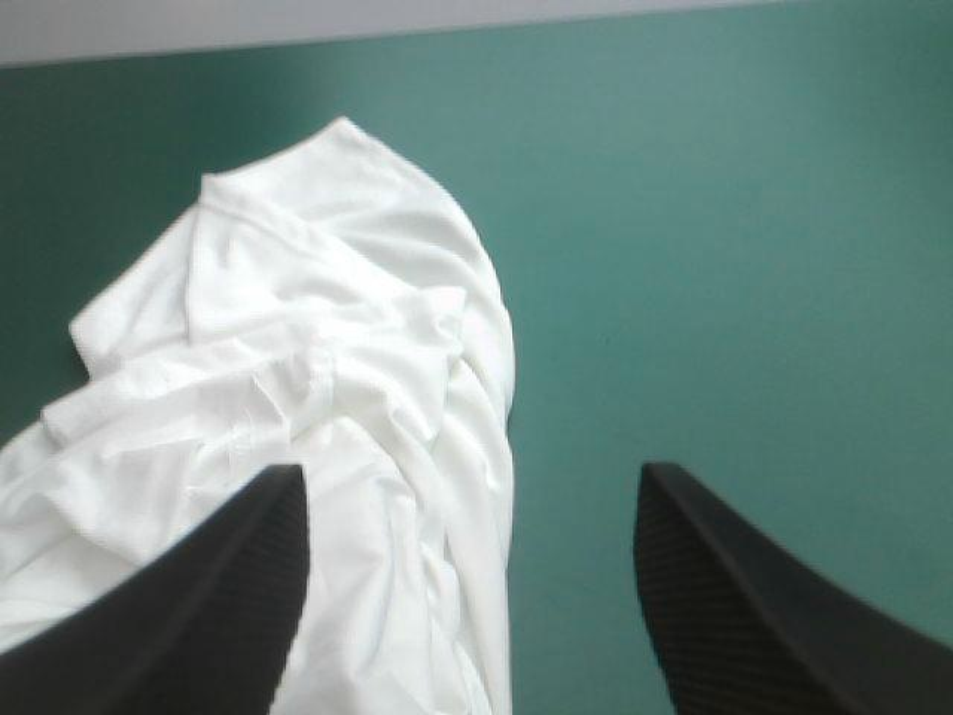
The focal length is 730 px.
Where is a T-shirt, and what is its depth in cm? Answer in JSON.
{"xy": [329, 343], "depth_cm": 38.0}
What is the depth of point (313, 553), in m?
0.309
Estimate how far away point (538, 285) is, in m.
0.421
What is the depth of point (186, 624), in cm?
7.3
